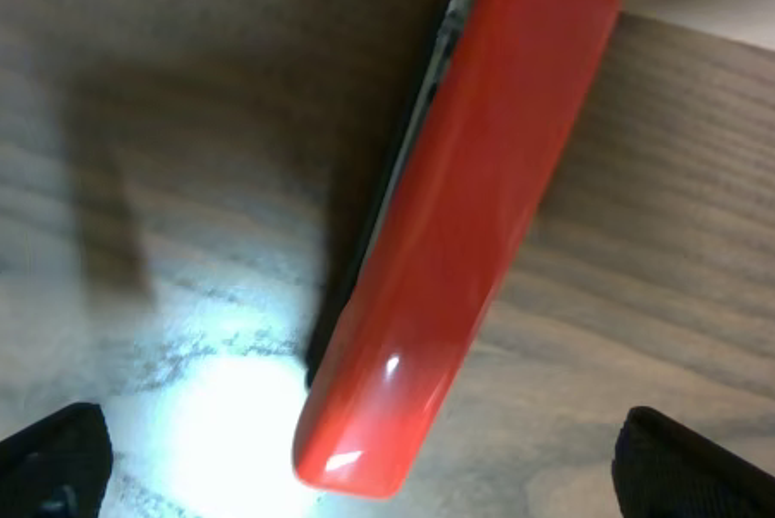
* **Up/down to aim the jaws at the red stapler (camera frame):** Up
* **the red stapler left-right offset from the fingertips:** Right: 2 cm
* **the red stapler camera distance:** 8 cm
